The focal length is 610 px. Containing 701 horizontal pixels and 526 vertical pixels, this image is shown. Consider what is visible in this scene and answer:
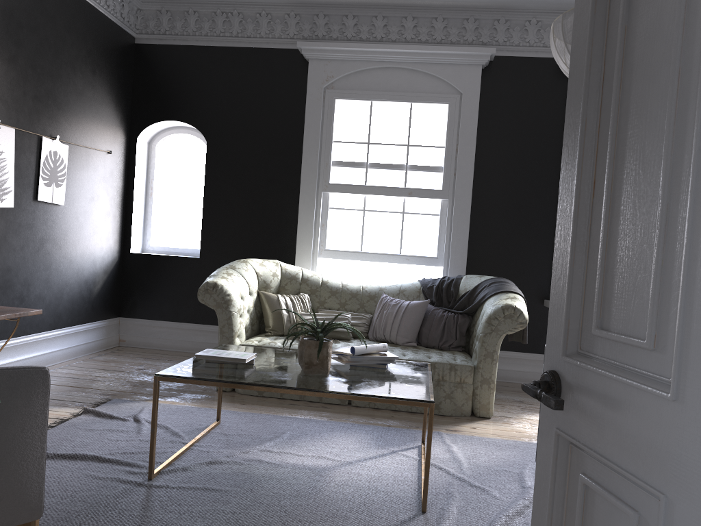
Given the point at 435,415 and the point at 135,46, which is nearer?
the point at 435,415

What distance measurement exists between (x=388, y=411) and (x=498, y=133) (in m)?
3.29

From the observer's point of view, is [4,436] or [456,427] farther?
[456,427]

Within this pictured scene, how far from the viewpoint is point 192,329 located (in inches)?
272

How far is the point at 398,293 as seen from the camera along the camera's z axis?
19.7ft

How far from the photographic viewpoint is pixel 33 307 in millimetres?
5449

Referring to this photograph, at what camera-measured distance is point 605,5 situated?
132 cm

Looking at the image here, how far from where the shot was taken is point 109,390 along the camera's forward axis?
4.97m

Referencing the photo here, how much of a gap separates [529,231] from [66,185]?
15.4 ft

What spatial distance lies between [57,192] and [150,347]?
6.93ft

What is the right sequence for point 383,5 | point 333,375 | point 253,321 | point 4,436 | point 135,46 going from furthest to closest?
point 135,46 > point 383,5 > point 253,321 > point 333,375 > point 4,436

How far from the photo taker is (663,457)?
1.02 m

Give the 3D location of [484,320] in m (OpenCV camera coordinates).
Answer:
(1.10, 0.37, 4.98)

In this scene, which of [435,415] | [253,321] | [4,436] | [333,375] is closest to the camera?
[4,436]

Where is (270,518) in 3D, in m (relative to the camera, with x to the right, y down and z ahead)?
(-0.37, 1.13, 2.83)

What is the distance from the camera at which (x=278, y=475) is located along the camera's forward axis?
3360 millimetres

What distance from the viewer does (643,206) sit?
1147 millimetres

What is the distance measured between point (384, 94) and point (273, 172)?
1480mm

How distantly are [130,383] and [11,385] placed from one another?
3.37 m

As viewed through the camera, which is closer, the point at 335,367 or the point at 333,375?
the point at 333,375

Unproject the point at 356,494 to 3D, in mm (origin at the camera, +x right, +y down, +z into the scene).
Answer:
(30, 1147, 3172)

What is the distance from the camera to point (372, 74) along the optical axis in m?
6.52

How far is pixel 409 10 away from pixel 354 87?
0.98 metres
